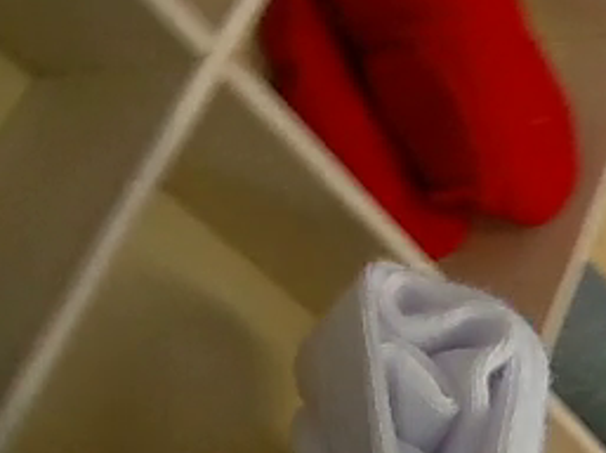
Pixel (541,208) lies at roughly 9 inches from the camera.
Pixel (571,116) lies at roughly 10 inches from the camera.
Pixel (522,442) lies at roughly 4 inches from the camera.
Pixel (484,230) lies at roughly 9 inches from the camera.
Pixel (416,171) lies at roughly 9 inches from the camera.
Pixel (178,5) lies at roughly 5 inches from the camera.
